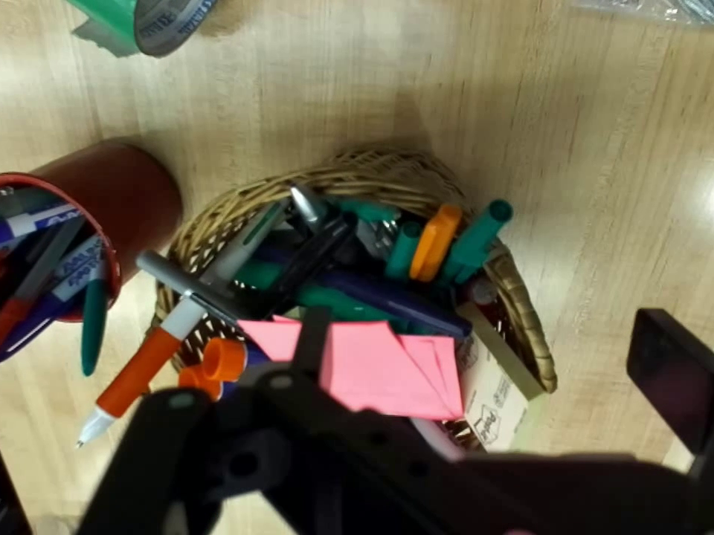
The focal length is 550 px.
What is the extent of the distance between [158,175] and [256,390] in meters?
0.274

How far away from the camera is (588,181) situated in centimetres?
31.0

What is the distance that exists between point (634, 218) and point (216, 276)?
23.9 cm

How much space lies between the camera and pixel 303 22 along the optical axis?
300mm

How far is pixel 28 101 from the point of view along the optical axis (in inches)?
14.05

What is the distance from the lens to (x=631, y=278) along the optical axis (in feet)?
1.093

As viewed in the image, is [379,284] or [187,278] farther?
[187,278]

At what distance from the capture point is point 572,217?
322mm

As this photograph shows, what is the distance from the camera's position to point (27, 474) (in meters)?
0.554

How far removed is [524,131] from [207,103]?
0.617 ft

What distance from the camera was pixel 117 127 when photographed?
35.3cm

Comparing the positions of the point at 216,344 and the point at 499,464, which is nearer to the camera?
the point at 499,464

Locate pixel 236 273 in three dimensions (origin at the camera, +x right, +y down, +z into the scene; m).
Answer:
(-0.057, 0.003, 0.264)

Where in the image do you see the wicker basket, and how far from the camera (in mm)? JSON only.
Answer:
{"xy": [523, 319], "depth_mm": 188}

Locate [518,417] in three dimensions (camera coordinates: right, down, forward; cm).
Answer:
(6.4, 6.0, 21.3)

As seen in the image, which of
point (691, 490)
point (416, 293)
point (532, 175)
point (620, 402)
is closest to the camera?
point (691, 490)

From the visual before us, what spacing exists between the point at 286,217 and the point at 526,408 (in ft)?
0.466

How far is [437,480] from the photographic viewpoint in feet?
0.261
